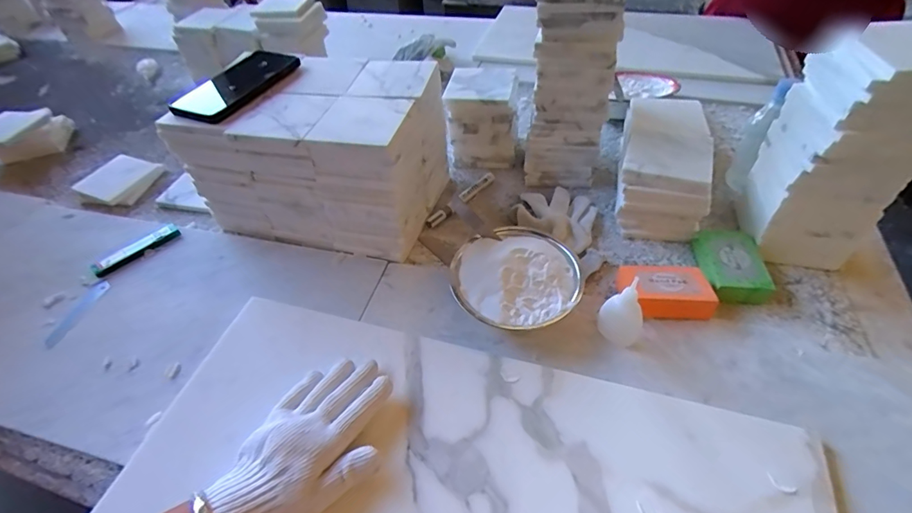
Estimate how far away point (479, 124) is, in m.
0.662
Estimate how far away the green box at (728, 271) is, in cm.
52.8
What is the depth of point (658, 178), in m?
0.569
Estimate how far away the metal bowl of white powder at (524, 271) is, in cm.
51.0
